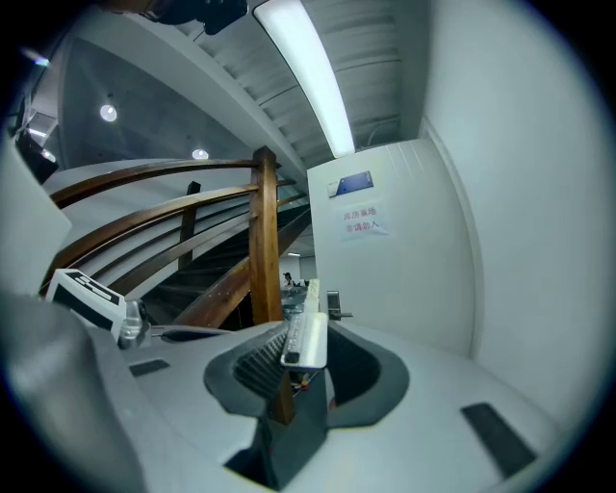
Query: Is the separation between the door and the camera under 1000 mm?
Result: yes
